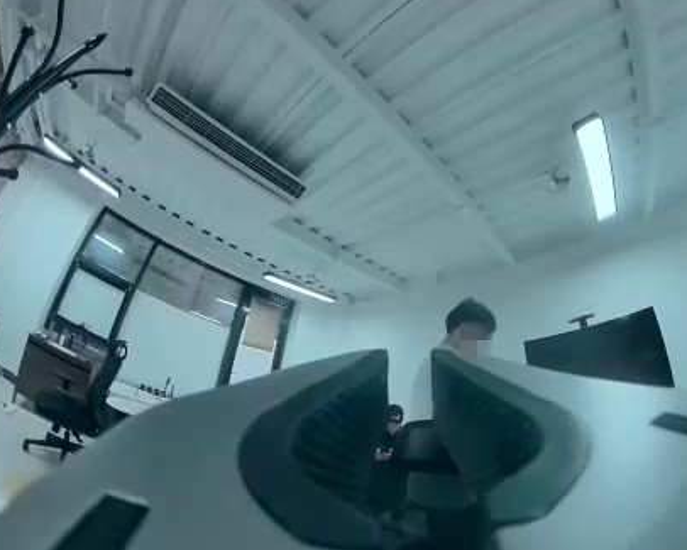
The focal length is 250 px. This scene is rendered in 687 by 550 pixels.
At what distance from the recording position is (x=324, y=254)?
4337 millimetres

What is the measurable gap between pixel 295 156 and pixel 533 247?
151.15 inches

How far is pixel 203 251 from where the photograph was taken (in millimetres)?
5501

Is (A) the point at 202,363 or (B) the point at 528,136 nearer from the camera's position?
(B) the point at 528,136

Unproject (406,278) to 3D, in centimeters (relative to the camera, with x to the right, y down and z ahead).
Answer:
(130.4, 9.2, 533.6)

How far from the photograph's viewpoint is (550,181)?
1.704 meters

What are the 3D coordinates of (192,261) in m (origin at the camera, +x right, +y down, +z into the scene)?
(-3.262, -0.195, 5.492)

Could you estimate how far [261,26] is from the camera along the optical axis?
5.023ft

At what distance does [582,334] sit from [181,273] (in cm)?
674.7

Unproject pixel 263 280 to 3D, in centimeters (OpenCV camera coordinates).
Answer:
(-184.9, 14.1, 614.3)

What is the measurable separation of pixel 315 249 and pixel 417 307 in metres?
2.361

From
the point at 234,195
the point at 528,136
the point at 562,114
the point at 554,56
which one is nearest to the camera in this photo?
the point at 554,56

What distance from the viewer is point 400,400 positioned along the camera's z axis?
470.1 cm

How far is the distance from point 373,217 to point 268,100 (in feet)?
6.687

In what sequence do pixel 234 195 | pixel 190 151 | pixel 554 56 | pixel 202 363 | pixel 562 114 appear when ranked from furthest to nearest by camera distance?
pixel 202 363 → pixel 234 195 → pixel 190 151 → pixel 562 114 → pixel 554 56

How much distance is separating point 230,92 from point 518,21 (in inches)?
103.16

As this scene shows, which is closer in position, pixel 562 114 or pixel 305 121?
pixel 562 114

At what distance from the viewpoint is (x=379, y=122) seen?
1854 millimetres

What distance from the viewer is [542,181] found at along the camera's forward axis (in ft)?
7.447

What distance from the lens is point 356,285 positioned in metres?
6.072

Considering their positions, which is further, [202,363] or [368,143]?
[202,363]

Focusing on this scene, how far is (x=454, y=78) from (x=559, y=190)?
138.3 centimetres

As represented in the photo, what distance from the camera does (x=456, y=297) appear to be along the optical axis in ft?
14.681
